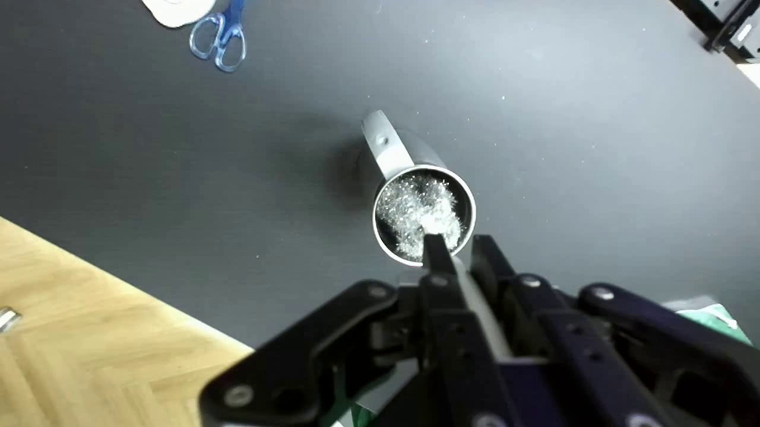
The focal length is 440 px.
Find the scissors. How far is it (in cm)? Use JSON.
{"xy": [225, 19], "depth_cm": 50.8}
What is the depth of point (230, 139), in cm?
55.0
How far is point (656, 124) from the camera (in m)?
0.589
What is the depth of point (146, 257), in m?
0.587
